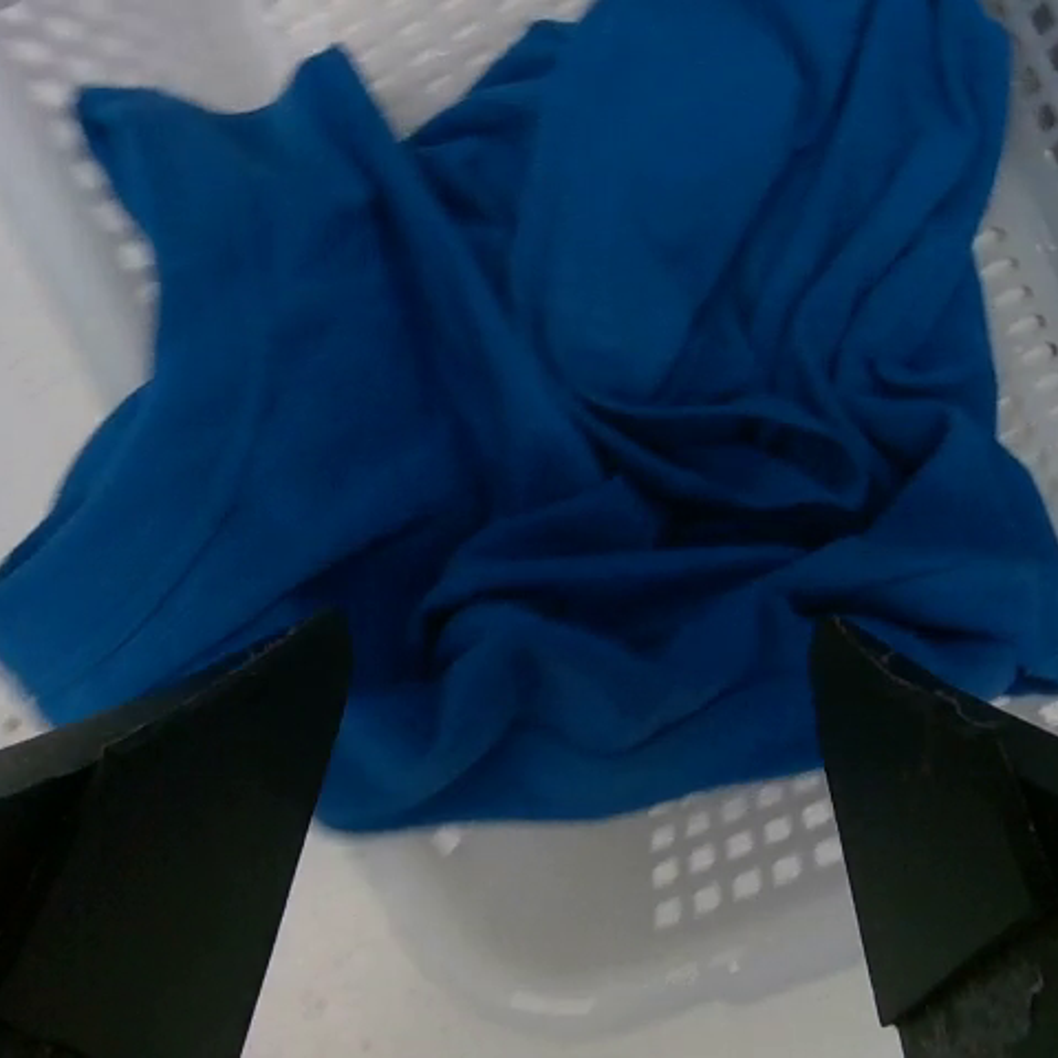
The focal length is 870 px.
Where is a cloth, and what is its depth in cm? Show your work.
Location: (591, 386)
Endpoints: (76, 465), (990, 366)
Apparent size = sqrt((990 - 76)^2 + (465 - 366)^2) = 919 px
Physical size: about 23.6 cm
Distance from the camera = focal length * physical size / apparent size = 870 * 23.6 / 919 = 22.3 cm
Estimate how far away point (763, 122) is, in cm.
23.6
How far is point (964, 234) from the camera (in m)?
0.25
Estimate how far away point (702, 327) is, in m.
0.25
